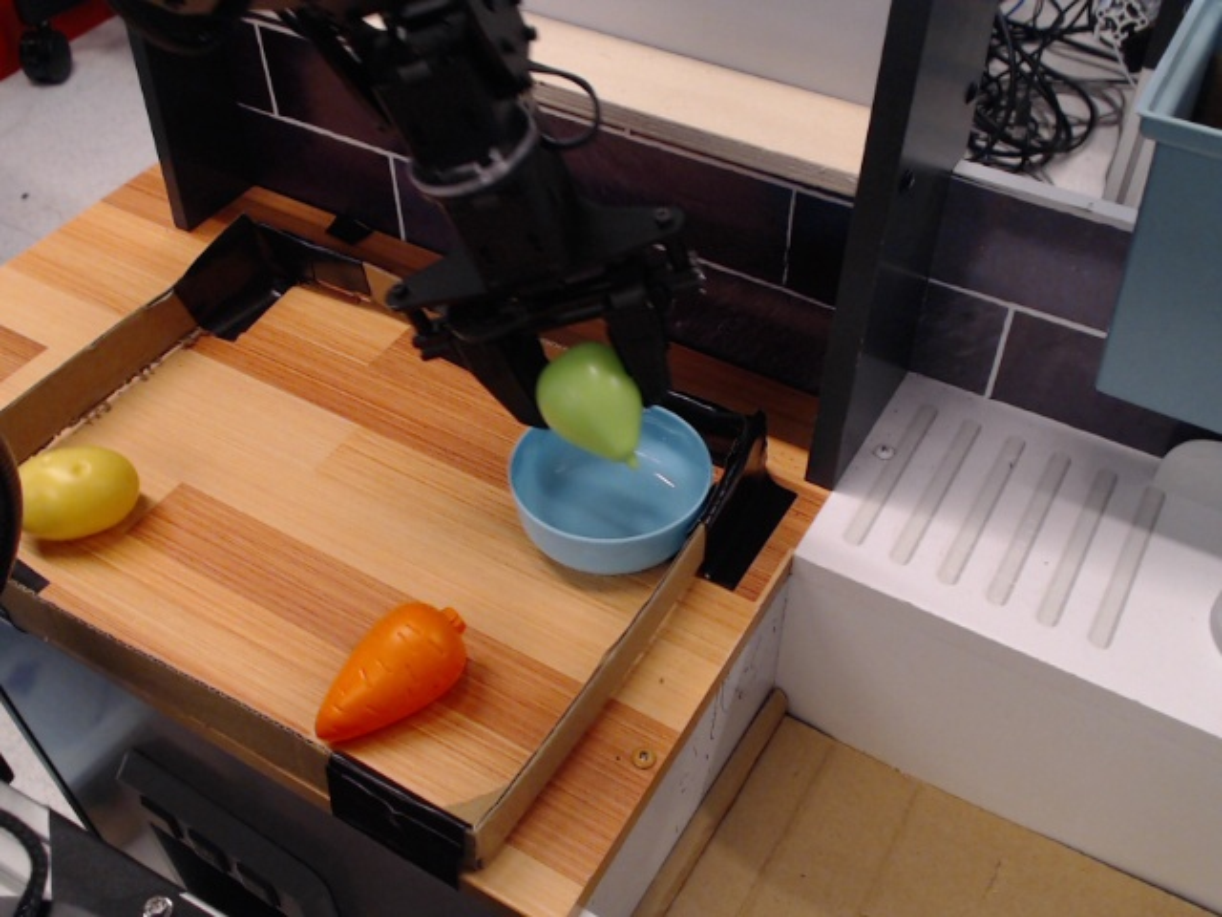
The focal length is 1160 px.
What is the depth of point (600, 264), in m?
0.364
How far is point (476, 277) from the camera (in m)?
0.378
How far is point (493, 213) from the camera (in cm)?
34.8
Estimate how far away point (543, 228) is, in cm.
35.3
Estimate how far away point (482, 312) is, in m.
0.396
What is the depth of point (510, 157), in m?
0.332
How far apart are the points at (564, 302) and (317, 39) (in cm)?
11.6
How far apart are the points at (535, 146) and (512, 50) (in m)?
0.027
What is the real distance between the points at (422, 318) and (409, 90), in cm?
9.5
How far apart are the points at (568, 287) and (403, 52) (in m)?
0.098
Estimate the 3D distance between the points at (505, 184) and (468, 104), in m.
0.025
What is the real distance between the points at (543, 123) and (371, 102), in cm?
6.3
